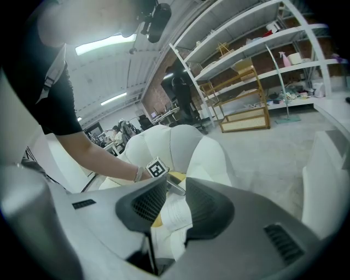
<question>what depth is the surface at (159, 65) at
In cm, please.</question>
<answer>The camera is 237.2 cm from the surface at (159, 65).</answer>
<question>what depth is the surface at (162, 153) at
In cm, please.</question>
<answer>The camera is 58.8 cm from the surface at (162, 153).</answer>
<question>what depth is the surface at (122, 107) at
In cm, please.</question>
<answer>The camera is 421.2 cm from the surface at (122, 107).</answer>
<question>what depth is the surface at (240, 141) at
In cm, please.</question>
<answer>The camera is 79.5 cm from the surface at (240, 141).</answer>
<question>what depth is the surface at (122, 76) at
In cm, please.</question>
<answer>The camera is 234.3 cm from the surface at (122, 76).</answer>
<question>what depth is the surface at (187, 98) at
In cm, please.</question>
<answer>The camera is 134.1 cm from the surface at (187, 98).</answer>
